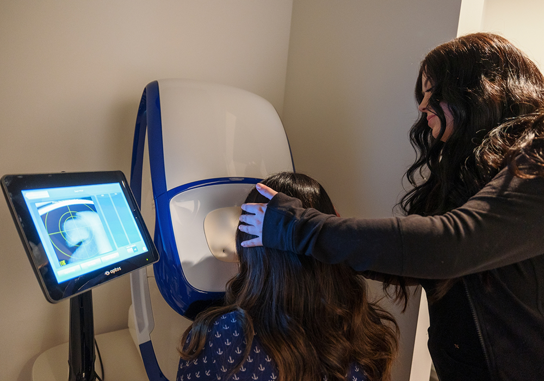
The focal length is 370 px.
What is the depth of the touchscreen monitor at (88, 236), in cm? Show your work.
Opposite edges: (7, 174), (61, 300)
Physical size ≈ 27.1 cm
Size in the image = √((61 − 7)² + (300 − 174)²) = 137 px
Distance = focal length × physical size ÷ size in the image = 370 × 27.1 ÷ 137 = 73.2 cm
